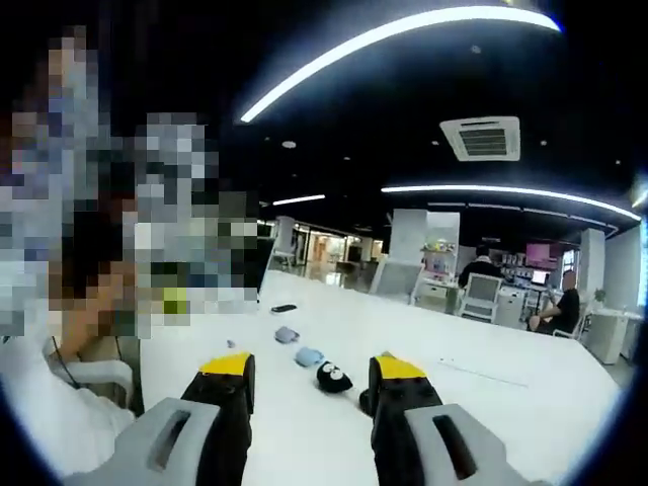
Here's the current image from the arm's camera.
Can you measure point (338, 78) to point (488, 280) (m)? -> They're about 2.690 metres apart.
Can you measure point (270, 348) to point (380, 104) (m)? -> They're about 2.397 metres apart.
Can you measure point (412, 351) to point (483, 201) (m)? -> They're about 4.862 metres apart.
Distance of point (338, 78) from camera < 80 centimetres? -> No.
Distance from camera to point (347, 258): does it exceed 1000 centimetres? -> No.
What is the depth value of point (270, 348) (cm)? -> 45.0 centimetres, roughly.
